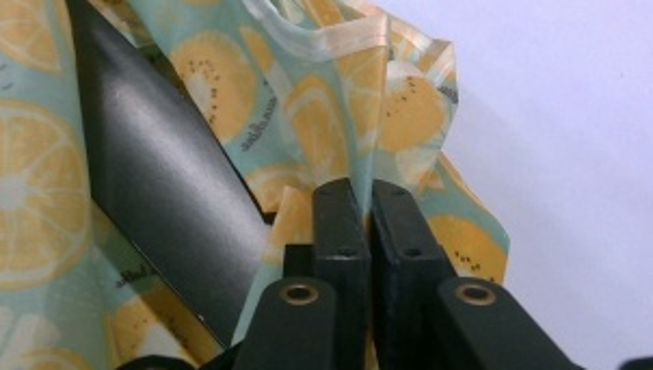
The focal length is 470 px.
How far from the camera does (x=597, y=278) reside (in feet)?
0.719

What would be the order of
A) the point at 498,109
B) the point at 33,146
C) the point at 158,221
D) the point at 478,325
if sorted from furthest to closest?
the point at 498,109 → the point at 158,221 → the point at 33,146 → the point at 478,325

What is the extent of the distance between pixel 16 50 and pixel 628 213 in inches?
10.49

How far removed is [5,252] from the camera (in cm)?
12.2

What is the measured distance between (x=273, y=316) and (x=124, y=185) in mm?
111

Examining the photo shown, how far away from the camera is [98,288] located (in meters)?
0.125

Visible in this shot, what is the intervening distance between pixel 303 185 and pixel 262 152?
1.9cm

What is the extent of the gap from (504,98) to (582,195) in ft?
0.210

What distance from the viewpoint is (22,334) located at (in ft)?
0.387

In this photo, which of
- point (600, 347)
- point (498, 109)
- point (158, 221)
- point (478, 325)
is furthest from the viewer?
point (498, 109)

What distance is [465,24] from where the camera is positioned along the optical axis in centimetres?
27.5

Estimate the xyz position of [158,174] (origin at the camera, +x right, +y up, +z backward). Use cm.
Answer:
(-5.7, 0.4, -15.9)

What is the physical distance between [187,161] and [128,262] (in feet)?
0.131

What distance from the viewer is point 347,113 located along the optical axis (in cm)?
11.9

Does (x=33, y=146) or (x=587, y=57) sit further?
(x=587, y=57)

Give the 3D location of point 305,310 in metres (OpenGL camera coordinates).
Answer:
(-0.003, -0.018, -0.066)

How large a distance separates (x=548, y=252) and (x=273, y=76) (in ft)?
0.503

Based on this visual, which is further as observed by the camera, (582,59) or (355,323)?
(582,59)

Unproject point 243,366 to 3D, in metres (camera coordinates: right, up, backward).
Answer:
(-0.010, -0.022, -0.055)

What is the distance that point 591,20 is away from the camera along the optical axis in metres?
0.288

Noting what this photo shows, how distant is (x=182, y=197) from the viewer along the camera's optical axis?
0.156m

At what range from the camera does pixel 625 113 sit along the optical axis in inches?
10.27
